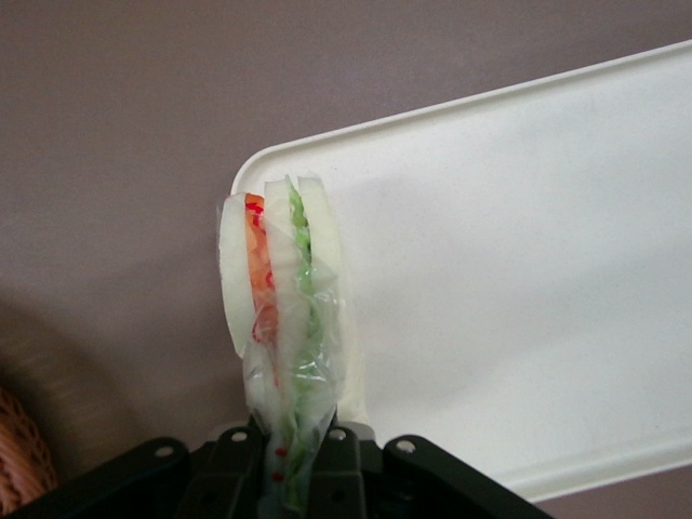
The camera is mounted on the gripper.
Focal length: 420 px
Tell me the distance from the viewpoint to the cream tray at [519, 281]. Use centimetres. 27.3cm
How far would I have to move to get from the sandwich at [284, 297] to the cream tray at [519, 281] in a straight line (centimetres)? 19.0cm
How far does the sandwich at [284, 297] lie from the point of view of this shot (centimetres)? 13.7cm
